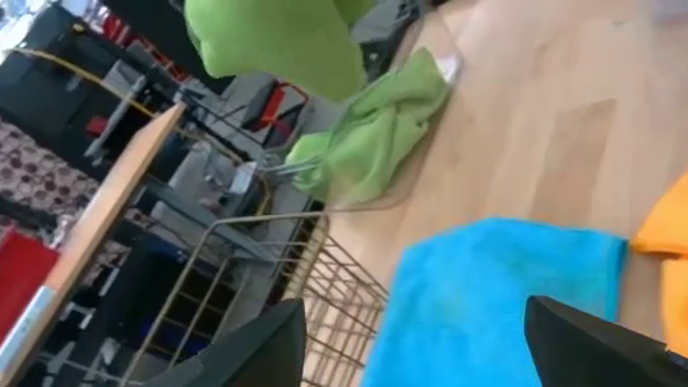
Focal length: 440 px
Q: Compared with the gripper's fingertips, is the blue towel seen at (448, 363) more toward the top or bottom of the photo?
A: Bottom
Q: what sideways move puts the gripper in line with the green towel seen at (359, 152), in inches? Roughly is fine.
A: Left 1 in
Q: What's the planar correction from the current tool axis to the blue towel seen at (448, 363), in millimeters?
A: Right 40 mm and down 120 mm
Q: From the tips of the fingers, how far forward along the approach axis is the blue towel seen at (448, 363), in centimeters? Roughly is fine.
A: 15 cm
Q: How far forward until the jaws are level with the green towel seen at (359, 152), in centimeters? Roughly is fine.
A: 39 cm
